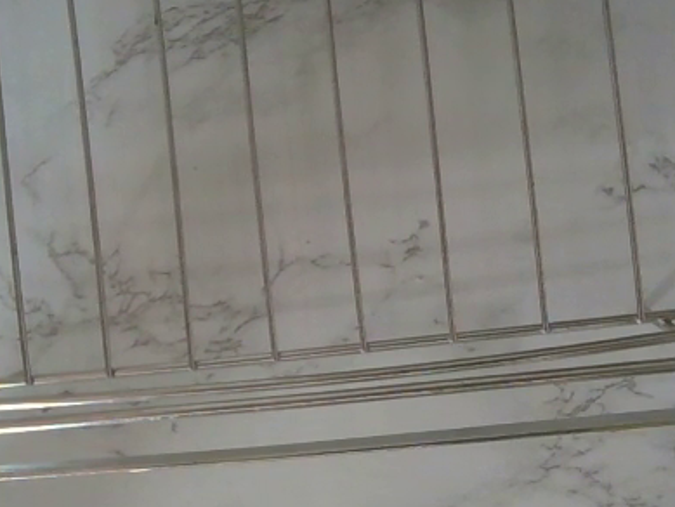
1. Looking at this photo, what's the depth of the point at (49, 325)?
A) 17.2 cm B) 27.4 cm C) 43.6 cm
B
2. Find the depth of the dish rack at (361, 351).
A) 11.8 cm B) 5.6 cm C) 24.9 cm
C
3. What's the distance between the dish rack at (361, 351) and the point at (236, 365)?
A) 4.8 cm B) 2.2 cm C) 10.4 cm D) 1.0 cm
A
